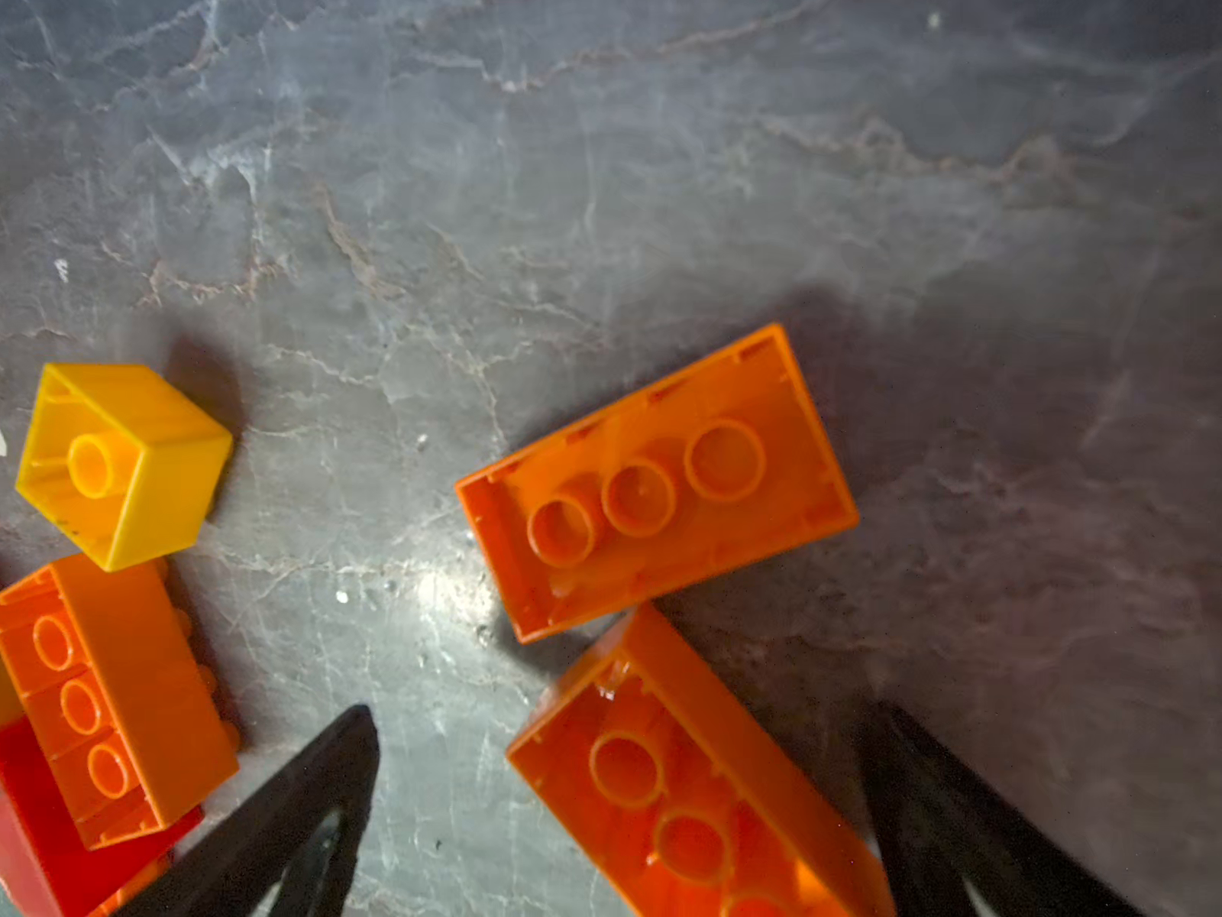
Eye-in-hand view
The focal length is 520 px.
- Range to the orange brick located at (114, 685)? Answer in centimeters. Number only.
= 12.0
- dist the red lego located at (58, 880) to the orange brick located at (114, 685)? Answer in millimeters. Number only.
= 47
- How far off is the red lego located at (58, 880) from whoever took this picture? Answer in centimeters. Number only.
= 12.2
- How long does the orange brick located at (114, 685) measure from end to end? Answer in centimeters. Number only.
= 6.3
